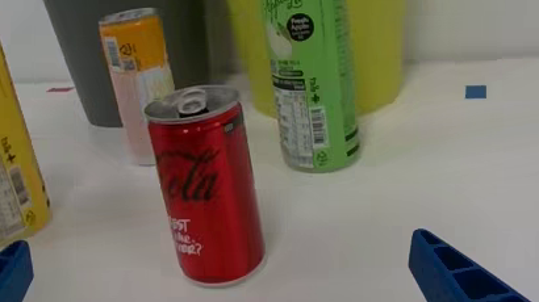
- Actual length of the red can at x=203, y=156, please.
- Estimated 11.2 cm.
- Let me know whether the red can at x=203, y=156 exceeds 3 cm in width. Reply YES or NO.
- YES.
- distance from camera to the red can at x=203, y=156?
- The camera is 26.0 cm from the red can at x=203, y=156.
